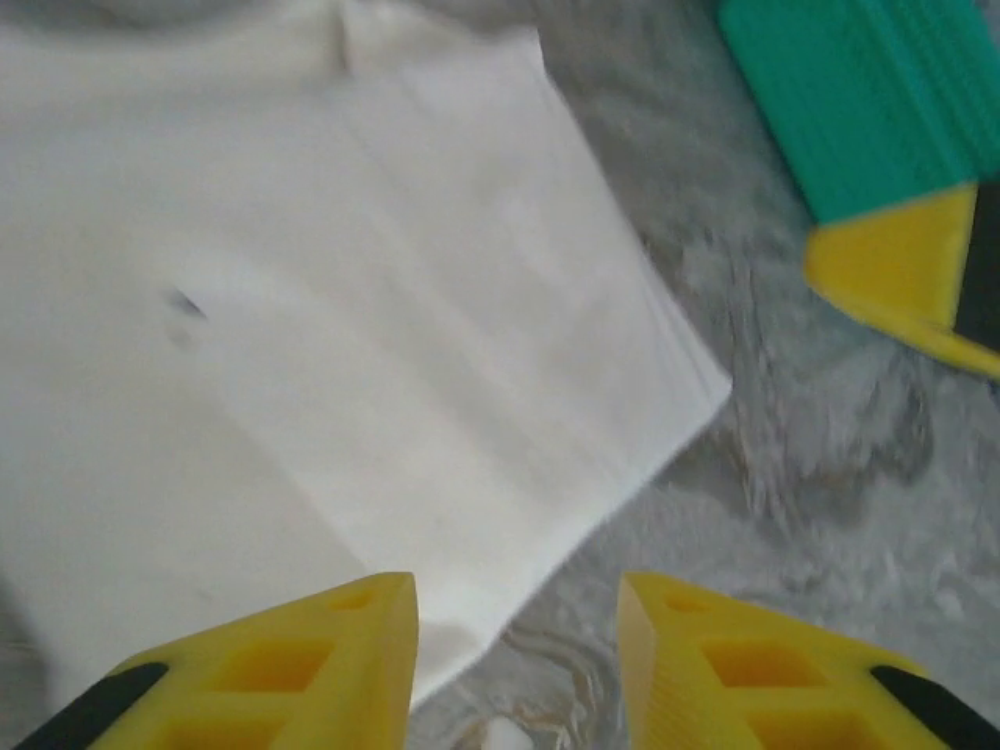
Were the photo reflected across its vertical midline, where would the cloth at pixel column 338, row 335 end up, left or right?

Right

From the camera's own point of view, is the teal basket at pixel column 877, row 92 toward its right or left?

Right

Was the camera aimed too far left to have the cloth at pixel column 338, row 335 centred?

No

